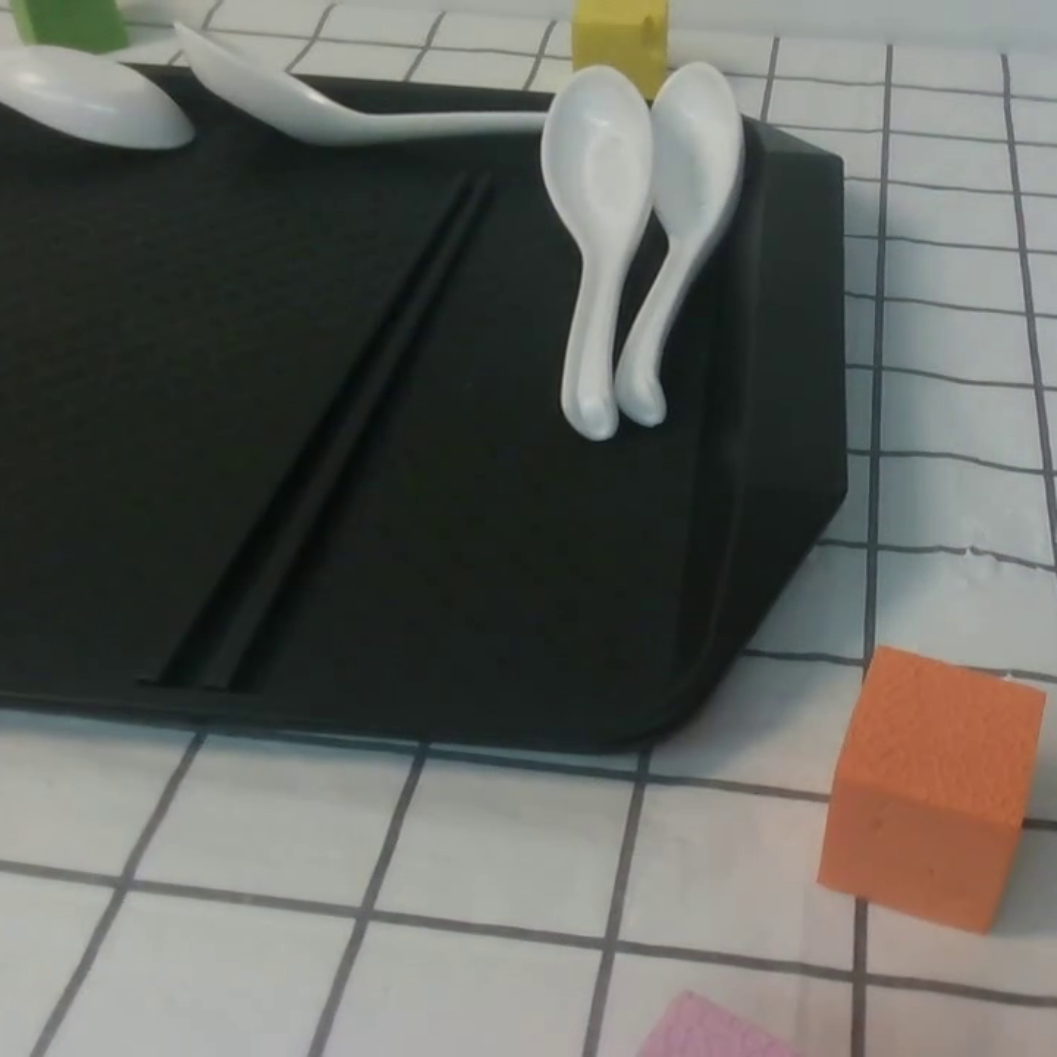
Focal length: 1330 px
**Question:** Estimate the orange cube's real width, not how big it looks in the image. (Unit: centimetres) Roughly is fine. Use a full sentence.
**Answer:** The breadth of the orange cube is about 3 cm.

**Question:** Distance of the tray from the lens (centimetres)? Roughly is fine. Use a full sentence.
**Answer:** The tray has a depth from the camera of 38 cm.

**Question:** Estimate the physical length of the orange cube from the picture. (Unit: centimetres) Roughly is fine. Use a full sentence.
**Answer:** The span of the orange cube along its longest direction is 5 cm.

**Question:** Taking depth into account, what's the distance between the tray at pixel (15, 369) and the orange cube at pixel (935, 786) (centimetres)? Roughly is fine. Use a full sentence.
**Answer:** A straight line from the tray to the orange cube would be 29 cm long.

